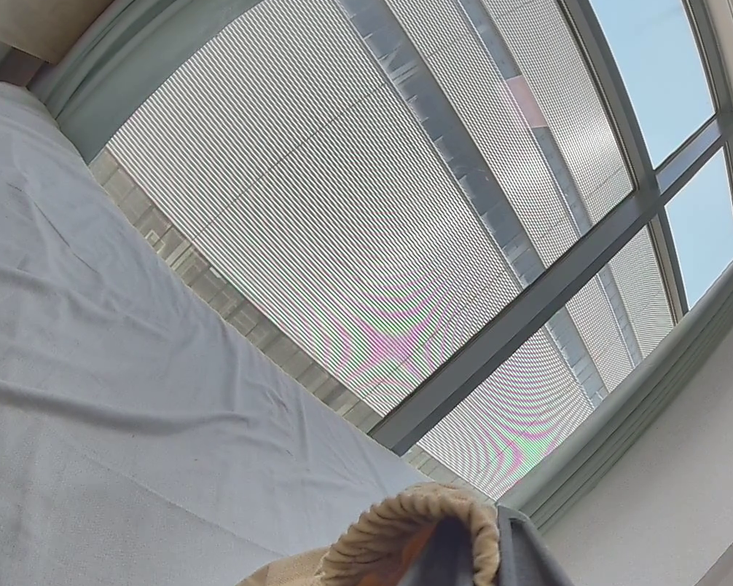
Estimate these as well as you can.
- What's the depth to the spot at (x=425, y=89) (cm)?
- ~114.8 cm
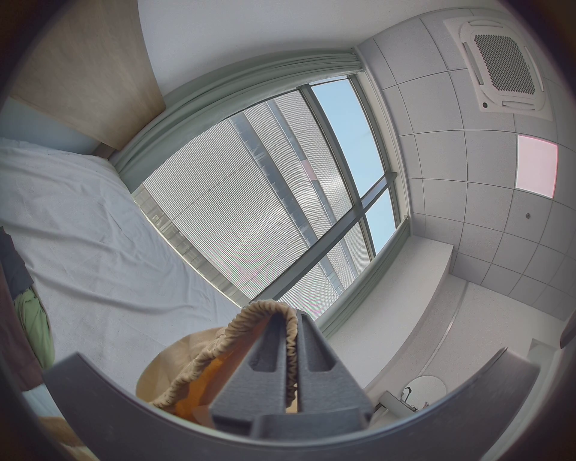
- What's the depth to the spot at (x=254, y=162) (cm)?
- ~113.2 cm
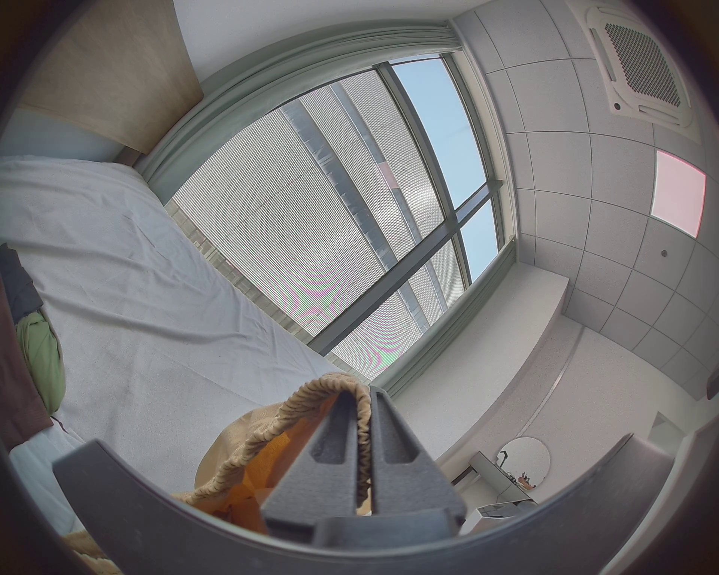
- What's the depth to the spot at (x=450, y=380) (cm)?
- ~176.1 cm
